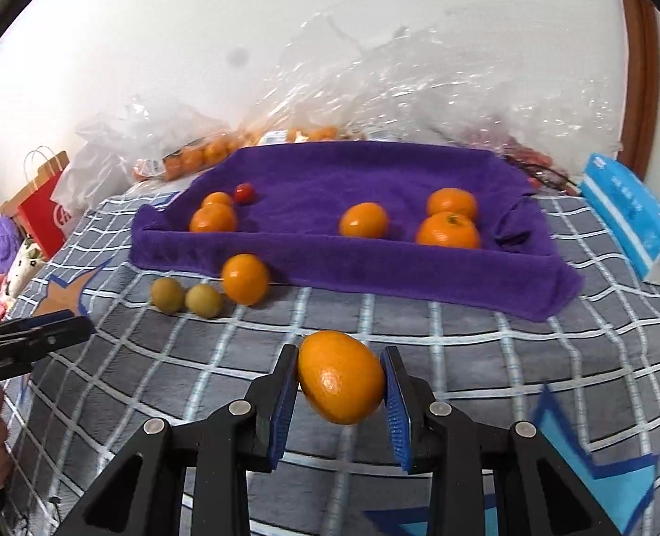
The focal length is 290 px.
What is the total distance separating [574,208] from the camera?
22.6 centimetres

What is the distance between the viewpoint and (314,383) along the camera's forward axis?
96 millimetres

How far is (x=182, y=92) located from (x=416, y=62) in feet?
1.50

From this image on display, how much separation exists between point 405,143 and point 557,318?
0.25m

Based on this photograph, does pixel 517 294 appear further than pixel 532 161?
No

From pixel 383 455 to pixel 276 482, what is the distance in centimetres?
4.9

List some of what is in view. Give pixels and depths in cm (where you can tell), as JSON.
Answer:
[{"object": "purple towel", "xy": [335, 173], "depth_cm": 32.8}, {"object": "red paper bag", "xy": [46, 210]}, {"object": "blue tissue pack", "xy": [635, 215]}, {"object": "grey checked bedcover", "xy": [475, 360], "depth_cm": 13.5}]

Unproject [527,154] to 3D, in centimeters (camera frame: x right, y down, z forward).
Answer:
(26.0, -15.5, 29.7)

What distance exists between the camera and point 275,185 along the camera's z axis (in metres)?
0.32

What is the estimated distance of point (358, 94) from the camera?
355 millimetres

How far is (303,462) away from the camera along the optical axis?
0.354 feet

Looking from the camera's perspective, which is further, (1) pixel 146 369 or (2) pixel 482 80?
(2) pixel 482 80

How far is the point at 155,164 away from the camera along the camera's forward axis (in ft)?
1.28

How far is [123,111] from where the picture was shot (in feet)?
1.03

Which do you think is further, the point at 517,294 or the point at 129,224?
the point at 129,224

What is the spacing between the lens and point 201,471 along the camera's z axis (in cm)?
4.9

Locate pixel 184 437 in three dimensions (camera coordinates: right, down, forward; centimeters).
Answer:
(-4.3, 4.8, 6.5)

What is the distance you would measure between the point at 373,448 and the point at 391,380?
0.04m
